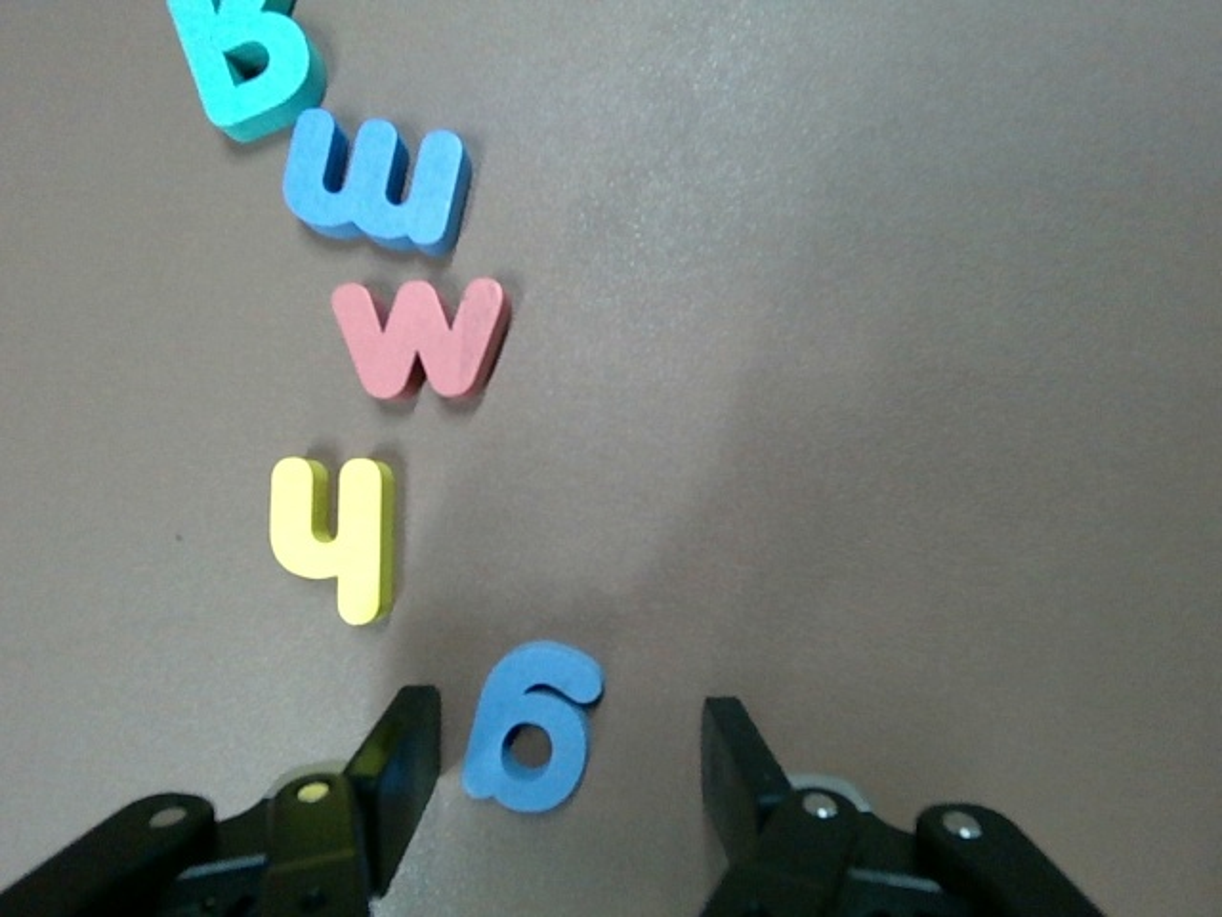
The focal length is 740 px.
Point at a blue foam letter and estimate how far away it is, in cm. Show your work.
Position in the image: (541, 686)
Edges: (515, 808), (551, 642)
Span in the image = √((551 - 515)² + (808 - 642)²) = 170 px
True span ≈ 3.4 cm
Depth = focal length · true span / span in the image = 740 · 3.4 / 170 = 14.8 cm
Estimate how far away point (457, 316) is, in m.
0.150
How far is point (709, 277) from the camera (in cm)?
15.4
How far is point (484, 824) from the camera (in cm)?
15.4
